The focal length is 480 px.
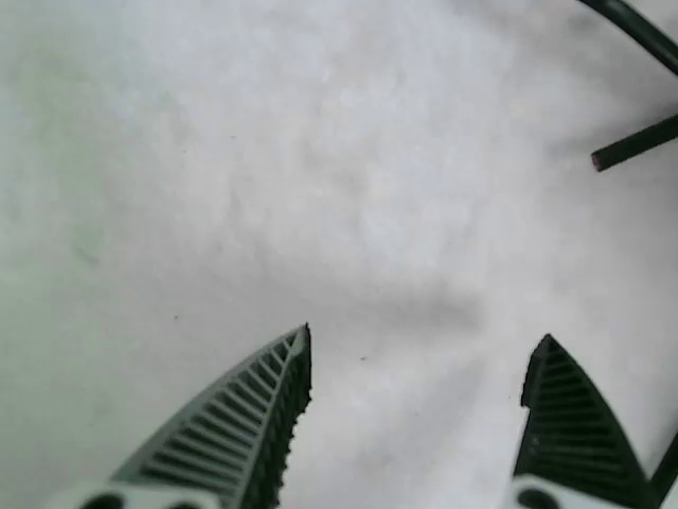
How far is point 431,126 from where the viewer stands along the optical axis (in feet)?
0.405

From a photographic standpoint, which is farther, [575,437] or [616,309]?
[616,309]

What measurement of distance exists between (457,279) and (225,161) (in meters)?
0.071

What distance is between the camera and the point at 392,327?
13.3cm

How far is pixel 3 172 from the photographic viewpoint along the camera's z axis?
0.451ft

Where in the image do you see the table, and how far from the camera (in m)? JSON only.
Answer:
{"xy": [212, 160], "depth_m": 0.131}

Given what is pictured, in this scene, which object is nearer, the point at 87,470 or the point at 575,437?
the point at 575,437

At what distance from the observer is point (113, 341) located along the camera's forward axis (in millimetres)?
142

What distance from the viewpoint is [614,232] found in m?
0.123

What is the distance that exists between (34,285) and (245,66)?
3.51 inches

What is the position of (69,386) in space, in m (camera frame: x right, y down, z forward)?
(-0.082, 0.040, 0.146)

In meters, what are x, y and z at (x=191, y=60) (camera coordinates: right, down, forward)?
(-0.039, -0.052, 0.127)

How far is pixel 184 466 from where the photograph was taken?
3.07 inches

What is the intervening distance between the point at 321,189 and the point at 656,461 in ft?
0.386

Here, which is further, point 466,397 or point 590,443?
point 466,397

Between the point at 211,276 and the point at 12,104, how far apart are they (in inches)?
2.89

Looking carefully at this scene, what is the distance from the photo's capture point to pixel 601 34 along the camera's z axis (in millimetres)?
116

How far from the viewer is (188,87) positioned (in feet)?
0.422
